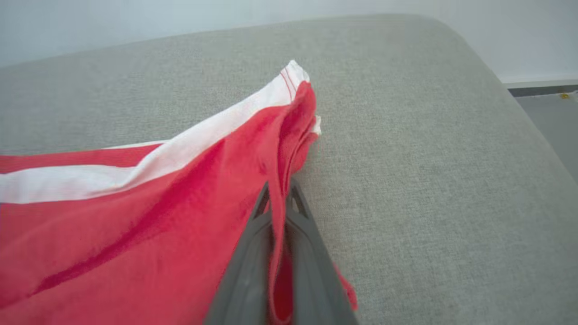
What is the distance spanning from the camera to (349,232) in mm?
150

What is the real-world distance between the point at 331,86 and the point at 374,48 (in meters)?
0.086

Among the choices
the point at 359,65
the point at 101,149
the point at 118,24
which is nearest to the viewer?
the point at 101,149

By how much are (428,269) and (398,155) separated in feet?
0.277

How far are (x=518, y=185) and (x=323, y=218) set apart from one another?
0.150 meters

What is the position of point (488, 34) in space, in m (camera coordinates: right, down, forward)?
(0.427, -0.311, 0.451)

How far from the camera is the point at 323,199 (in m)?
0.162

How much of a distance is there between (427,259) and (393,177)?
6.1cm

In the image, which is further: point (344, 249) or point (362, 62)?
point (362, 62)

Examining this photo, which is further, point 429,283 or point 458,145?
point 458,145

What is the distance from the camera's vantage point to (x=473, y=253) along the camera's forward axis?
0.456 ft

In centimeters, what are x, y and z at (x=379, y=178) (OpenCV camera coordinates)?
(6.8, -0.1, 16.7)

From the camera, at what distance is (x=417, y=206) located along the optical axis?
0.155m

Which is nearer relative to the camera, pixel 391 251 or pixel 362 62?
pixel 391 251

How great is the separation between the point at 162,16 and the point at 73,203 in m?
0.367

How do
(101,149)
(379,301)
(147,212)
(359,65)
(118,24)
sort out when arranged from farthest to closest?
1. (118,24)
2. (359,65)
3. (101,149)
4. (147,212)
5. (379,301)

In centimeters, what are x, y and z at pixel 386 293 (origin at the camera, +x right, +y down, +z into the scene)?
(5.9, 7.0, 13.2)

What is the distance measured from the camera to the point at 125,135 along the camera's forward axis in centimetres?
20.4

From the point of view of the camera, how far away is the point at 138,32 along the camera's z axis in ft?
1.267

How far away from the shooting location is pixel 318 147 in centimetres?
18.1

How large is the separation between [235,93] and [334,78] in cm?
10.1

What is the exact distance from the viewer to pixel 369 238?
0.484ft

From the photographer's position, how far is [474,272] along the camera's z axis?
0.439ft
